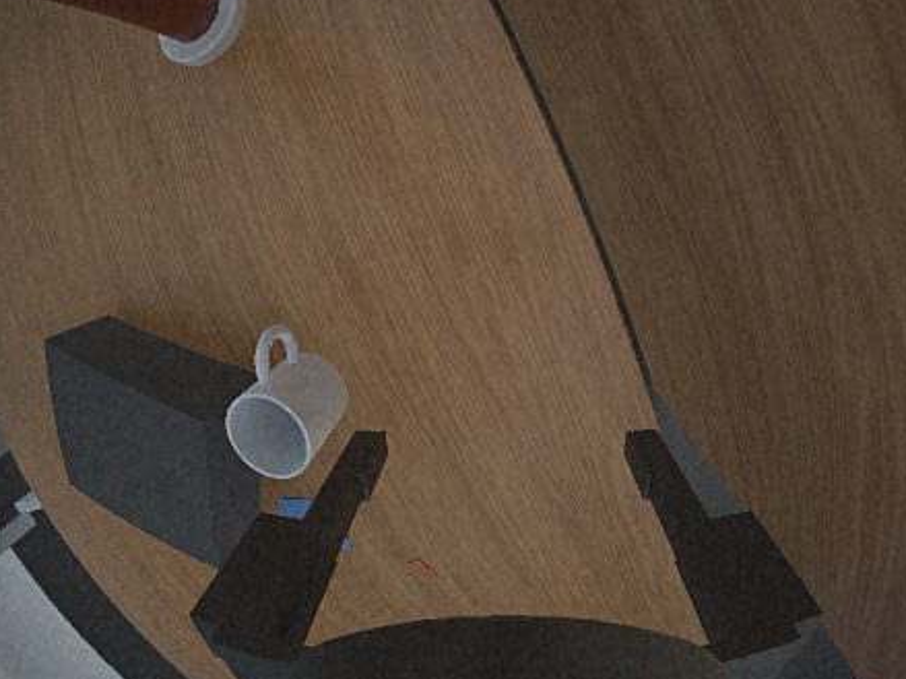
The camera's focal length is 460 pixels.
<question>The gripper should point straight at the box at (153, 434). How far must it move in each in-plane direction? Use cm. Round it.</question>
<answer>You point straight at the box at (153, 434) after moving 27 cm to the left and 8 cm down.</answer>
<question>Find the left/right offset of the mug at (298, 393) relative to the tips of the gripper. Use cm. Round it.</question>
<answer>Measured sideways from the fingers, the position of the mug at (298, 393) is 15 cm to the left.</answer>
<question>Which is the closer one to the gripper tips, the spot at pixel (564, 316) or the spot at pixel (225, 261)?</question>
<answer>Measured against the spot at pixel (564, 316) and the spot at pixel (225, 261), the gripper tips sit closer to the spot at pixel (564, 316).</answer>
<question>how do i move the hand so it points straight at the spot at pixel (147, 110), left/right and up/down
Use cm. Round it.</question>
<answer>To line the gripper up with the spot at pixel (147, 110), it should move 33 cm to the left and 19 cm up.</answer>
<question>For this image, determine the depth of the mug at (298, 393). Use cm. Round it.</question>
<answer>The z-distance from the camera to the mug at (298, 393) is 29 cm.</answer>
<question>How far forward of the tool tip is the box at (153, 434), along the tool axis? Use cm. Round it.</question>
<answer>The fingertips would draw even with the box at (153, 434) after a forward move of 9 cm.</answer>
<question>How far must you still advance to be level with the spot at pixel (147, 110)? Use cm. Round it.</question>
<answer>Moving straight along its axis, the tool tip reaches the level of the spot at pixel (147, 110) after 19 cm.</answer>
